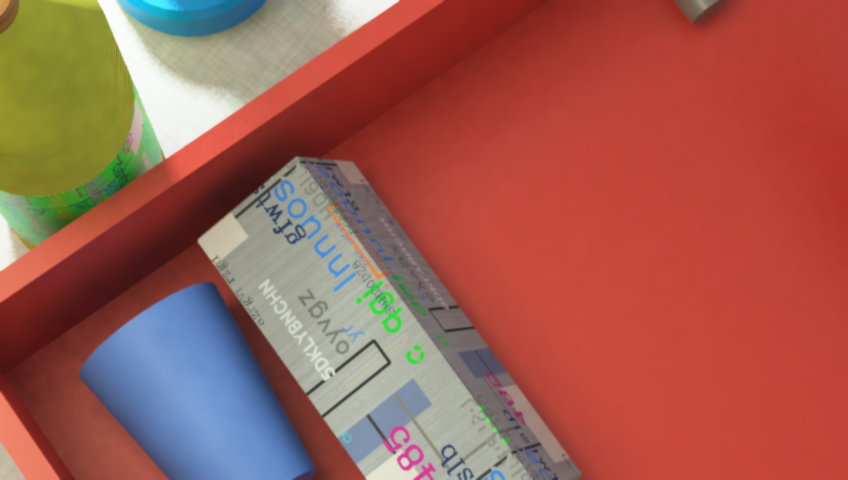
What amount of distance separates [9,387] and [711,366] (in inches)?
14.08

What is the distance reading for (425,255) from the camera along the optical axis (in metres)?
1.209

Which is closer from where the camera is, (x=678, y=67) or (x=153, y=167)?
(x=153, y=167)

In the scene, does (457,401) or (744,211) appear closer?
(457,401)

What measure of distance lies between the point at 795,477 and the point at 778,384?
48 millimetres

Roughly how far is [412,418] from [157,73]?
0.257 meters

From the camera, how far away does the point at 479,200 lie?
121.6 cm

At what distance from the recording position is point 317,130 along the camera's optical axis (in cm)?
117.3

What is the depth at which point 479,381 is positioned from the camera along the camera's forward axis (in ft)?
3.672

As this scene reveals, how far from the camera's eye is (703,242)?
121.0 centimetres

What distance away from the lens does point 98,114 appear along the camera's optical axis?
1003mm

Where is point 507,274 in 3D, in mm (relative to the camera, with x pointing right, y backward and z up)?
(43, -1207, -18)

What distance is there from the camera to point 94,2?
0.996m

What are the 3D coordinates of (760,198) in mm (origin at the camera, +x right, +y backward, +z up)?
(176, -1216, 22)

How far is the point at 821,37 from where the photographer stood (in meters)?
1.236

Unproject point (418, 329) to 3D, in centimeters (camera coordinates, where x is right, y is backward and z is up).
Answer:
(-0.3, -110.2, -4.2)

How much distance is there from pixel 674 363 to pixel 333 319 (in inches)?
7.55

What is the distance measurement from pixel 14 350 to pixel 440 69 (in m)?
0.265

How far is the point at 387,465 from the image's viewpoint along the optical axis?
3.631 feet

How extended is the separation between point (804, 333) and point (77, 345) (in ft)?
1.231
